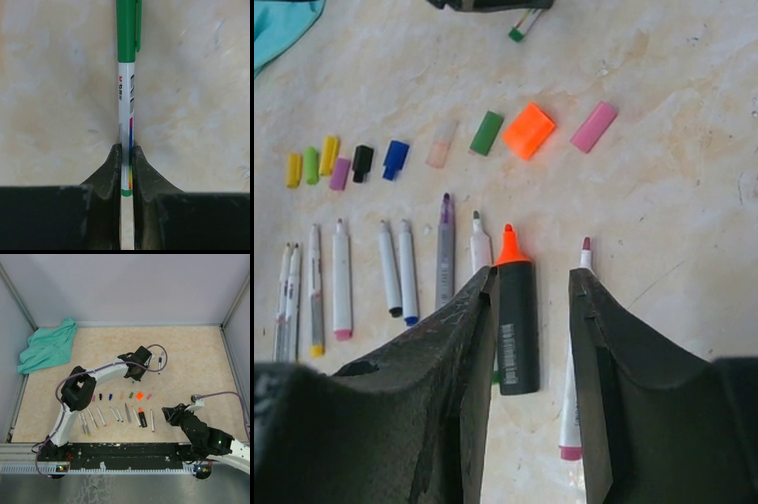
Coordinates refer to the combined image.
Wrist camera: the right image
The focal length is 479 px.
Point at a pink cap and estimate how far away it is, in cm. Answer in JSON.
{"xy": [592, 127], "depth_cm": 28.1}
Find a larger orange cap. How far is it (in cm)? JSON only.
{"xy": [528, 130], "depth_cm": 30.5}
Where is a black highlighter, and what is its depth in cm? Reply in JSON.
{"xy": [516, 340], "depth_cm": 26.6}
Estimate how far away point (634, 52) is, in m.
0.285
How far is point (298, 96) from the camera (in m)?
0.576
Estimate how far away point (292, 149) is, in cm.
54.5
